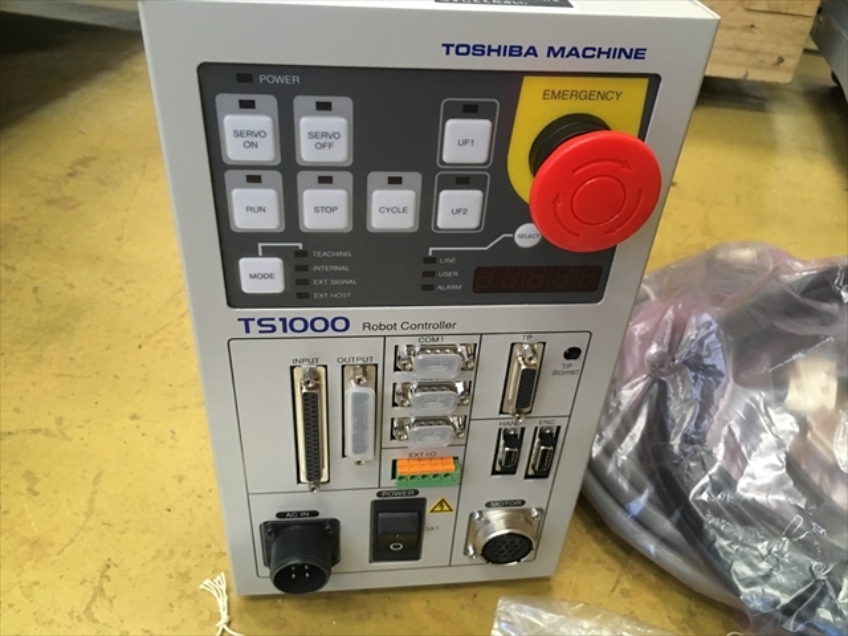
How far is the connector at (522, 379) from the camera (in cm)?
30.1
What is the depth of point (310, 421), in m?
0.293
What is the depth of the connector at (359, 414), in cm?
30.2
